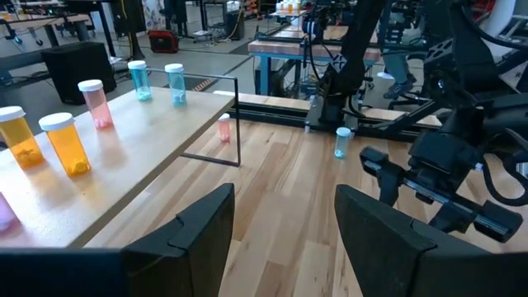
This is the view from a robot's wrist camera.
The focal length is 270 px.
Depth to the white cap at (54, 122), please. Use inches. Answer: About 9.6 in from the camera.
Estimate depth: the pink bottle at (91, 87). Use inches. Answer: Close to 13.1 in.
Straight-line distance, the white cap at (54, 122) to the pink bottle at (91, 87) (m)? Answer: roughly 0.107 m
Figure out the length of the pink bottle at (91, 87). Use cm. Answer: Looks like 6.4 cm.
